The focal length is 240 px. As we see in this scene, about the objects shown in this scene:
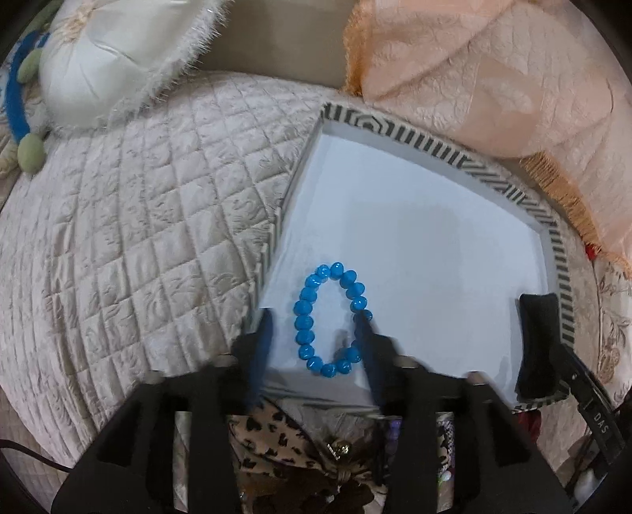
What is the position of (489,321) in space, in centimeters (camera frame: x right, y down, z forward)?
(15.4, 5.4, 16.8)

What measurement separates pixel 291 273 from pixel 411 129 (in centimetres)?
17.0

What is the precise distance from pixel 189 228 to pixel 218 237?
26 millimetres

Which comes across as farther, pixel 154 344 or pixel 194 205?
pixel 194 205

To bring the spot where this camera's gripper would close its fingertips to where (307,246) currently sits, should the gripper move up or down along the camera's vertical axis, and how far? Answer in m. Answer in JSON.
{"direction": "up", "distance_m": 0.043}

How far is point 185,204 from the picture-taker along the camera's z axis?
175 millimetres

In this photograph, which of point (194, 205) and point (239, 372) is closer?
point (239, 372)

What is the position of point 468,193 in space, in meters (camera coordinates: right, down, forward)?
(0.169, -0.071, 0.219)

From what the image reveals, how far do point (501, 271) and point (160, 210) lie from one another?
318 millimetres

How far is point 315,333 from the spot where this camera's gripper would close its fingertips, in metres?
0.020

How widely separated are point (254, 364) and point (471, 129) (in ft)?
1.128

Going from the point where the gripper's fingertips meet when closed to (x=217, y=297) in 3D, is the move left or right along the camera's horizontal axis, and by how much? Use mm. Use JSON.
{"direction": "left", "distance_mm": 63}

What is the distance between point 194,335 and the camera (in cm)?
13.9

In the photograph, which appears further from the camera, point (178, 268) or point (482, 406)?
point (178, 268)

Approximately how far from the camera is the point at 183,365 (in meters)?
0.130

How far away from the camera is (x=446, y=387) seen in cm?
6.6

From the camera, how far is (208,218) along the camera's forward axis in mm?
173

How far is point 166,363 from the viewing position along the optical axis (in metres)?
0.128

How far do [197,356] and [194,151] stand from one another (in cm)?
18.0

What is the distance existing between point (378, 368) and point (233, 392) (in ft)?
0.173

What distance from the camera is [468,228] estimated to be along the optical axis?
201 millimetres

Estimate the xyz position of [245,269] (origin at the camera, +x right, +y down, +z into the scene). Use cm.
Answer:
(-4.6, 0.7, 16.2)

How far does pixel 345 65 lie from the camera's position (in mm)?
254

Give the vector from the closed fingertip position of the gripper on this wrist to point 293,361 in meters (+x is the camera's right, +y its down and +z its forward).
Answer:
(-0.011, 0.027, 0.008)

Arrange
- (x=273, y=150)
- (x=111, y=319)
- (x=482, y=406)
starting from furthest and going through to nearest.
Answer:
(x=273, y=150) → (x=111, y=319) → (x=482, y=406)

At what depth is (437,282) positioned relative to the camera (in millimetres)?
174

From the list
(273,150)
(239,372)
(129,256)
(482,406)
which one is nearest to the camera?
(482,406)
